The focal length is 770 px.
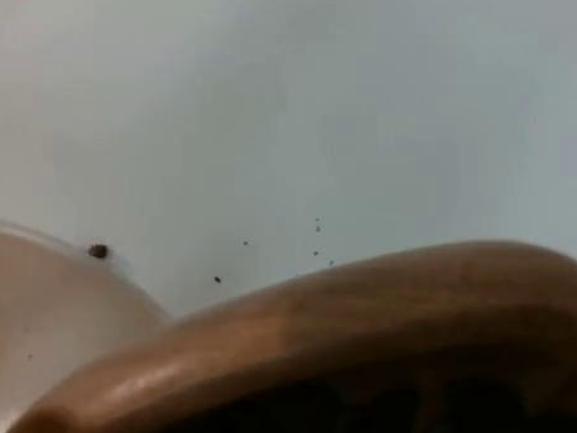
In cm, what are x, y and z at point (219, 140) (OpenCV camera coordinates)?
(-3.3, -3.6, 37.0)

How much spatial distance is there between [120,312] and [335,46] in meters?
0.165

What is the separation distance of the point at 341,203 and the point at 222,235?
0.060 meters

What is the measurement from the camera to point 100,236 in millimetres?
357

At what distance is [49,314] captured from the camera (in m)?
0.336

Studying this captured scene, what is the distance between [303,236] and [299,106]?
0.064 m

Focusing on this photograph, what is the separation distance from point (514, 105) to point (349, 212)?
0.339 feet

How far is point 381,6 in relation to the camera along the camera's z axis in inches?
15.38

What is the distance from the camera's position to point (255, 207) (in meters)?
0.369

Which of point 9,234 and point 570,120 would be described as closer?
point 9,234

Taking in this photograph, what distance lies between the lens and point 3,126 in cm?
35.8

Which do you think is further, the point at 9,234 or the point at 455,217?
the point at 455,217

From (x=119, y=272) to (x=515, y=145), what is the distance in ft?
0.675

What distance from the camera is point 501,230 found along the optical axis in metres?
0.385

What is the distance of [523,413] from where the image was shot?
4.54 inches

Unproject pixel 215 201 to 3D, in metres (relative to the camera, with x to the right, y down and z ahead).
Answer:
(-0.035, -0.007, 0.366)

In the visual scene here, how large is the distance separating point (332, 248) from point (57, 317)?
0.129 meters

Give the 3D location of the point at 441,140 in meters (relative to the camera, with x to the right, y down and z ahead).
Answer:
(0.077, -0.038, 0.386)

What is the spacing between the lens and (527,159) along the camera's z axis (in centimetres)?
39.1

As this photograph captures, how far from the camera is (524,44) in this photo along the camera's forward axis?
39.9cm

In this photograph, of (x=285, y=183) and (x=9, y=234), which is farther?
(x=285, y=183)
